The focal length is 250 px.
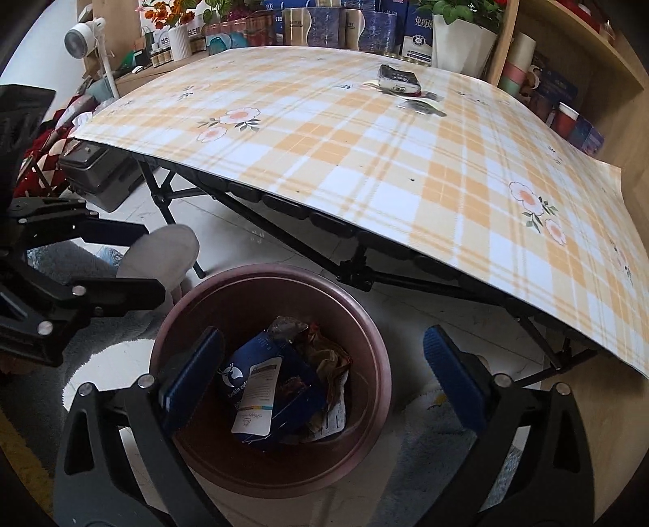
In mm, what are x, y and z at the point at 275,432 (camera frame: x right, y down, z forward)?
(-60, 209, 247)

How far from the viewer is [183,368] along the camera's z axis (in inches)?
2.90

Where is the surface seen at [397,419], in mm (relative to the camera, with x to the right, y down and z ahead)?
(167, 365, 471)

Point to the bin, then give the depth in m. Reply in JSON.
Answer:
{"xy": [377, 345], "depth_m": 0.240}

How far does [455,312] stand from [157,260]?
70.6cm

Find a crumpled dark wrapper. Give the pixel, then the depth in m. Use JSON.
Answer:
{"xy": [400, 79], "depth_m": 0.230}

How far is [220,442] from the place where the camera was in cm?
23.1

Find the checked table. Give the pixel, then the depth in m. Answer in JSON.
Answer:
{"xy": [365, 162], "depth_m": 0.156}

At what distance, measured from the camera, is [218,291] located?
28.0 cm

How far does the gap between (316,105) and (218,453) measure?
39.1 centimetres

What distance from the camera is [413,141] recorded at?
0.586 feet

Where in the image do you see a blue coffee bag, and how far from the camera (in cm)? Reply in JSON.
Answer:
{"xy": [260, 389], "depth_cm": 28.6}

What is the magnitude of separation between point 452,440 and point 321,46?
102.3cm

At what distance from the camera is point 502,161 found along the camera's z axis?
7.21 inches

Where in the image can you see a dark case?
(97, 178)

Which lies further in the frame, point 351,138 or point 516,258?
point 351,138

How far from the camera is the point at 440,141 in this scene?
18.6 cm

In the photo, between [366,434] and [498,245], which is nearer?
[498,245]

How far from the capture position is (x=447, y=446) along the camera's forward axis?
0.677 ft

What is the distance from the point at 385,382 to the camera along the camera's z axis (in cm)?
21.7

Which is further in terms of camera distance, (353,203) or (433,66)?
(433,66)

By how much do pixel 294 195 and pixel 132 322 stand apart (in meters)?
0.401

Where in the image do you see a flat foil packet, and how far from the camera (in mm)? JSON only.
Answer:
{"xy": [420, 108], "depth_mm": 229}
